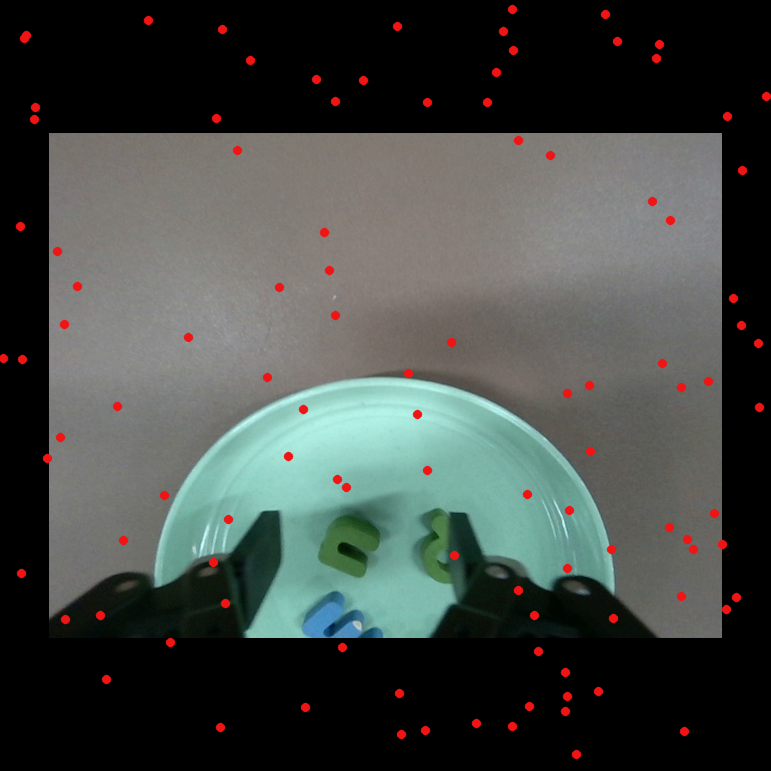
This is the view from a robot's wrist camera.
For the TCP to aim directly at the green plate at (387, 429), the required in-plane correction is nine millimetres to the right and forty-three millimetres up.
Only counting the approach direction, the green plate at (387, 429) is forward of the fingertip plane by twenty-four millimetres.
